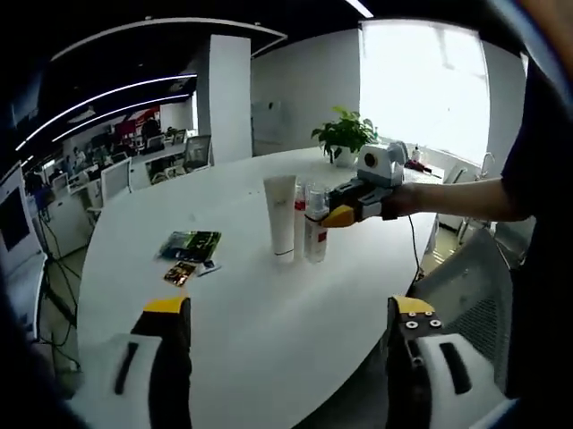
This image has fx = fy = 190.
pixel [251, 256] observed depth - 0.4 m
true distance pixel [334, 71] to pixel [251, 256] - 2.9 m
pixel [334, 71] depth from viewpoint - 2.1 m
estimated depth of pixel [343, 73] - 2.1 m
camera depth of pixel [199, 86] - 2.3 m
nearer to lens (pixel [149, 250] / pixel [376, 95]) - pixel [149, 250]
